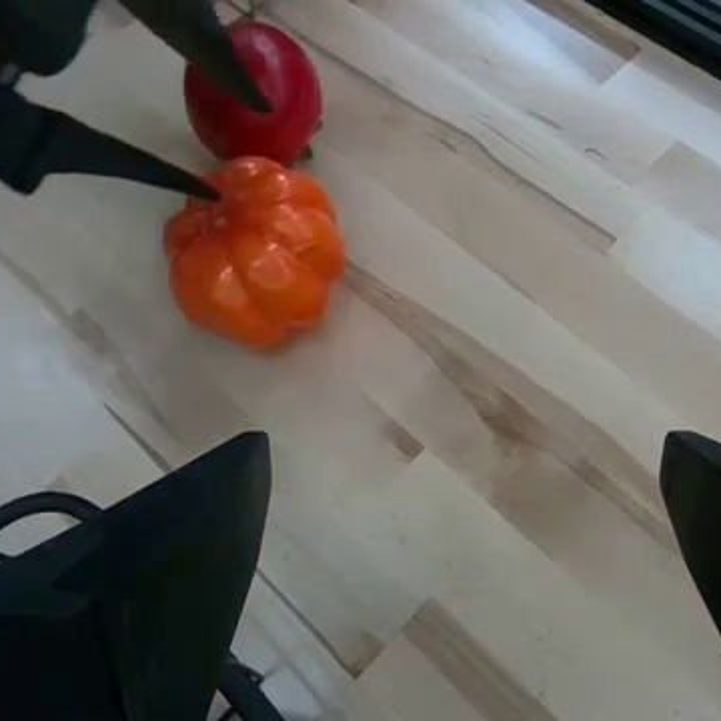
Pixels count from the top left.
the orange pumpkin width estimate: 7.4 cm
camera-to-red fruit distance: 31.7 cm
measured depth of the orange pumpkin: 26.6 cm
